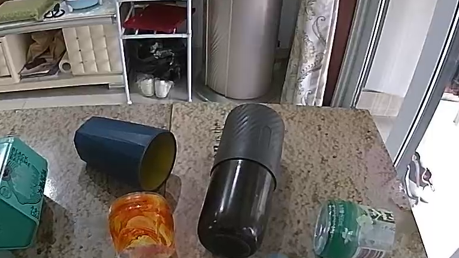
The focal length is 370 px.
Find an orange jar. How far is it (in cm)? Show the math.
Pixel: (142, 225)
Endpoints: (109, 232), (173, 225)
Apparent span = √((173 - 109)² + (232 - 225)²) = 64 px
Real span ≈ 6.5 cm
Depth = focal length · real span / apparent span = 370 · 6.5 / 64 = 37.6 cm
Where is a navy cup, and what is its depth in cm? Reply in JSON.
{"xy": [124, 149], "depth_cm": 41.3}
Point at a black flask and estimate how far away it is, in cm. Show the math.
Pixel: (239, 183)
Endpoints: (210, 173), (276, 189)
Apparent span = √((276 - 210)² + (189 - 173)²) = 68 px
Real span ≈ 7.3 cm
Depth = focal length · real span / apparent span = 370 · 7.3 / 68 = 39.7 cm
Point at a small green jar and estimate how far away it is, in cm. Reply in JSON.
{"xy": [353, 229], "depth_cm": 33.6}
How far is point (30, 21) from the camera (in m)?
1.577
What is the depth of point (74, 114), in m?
0.562
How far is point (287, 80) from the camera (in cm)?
160.3
